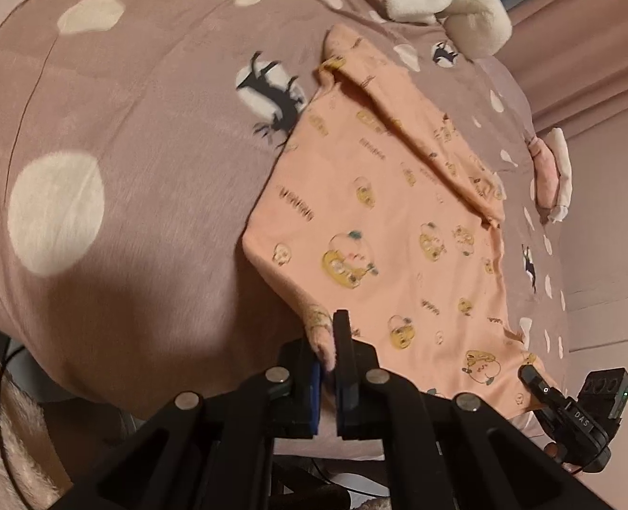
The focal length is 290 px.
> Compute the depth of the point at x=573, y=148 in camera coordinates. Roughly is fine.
Around 1119 millimeters
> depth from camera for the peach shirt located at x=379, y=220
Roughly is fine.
Around 227 millimeters
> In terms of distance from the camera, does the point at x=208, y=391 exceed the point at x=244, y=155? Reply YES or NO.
NO
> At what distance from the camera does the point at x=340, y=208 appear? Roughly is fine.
Around 207 millimeters
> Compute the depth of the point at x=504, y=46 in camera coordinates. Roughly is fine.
Around 907 millimeters
